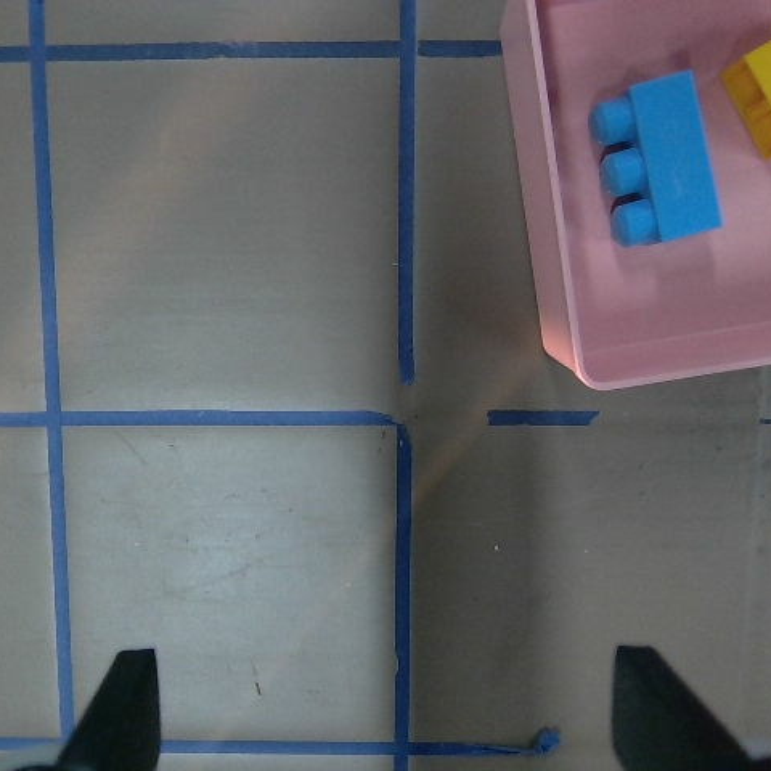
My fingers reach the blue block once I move 0.181m to the right, 0.161m up and 0.310m forward.
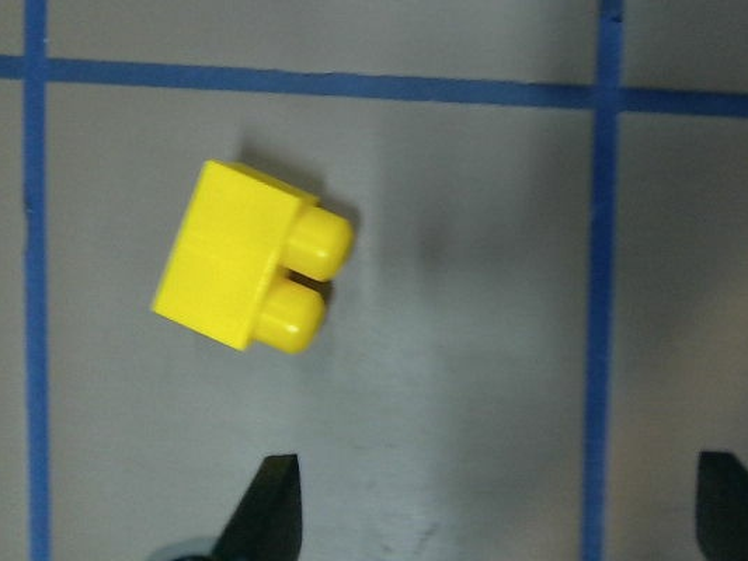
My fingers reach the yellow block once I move 0.087m to the left, 0.048m up and 0.086m forward.
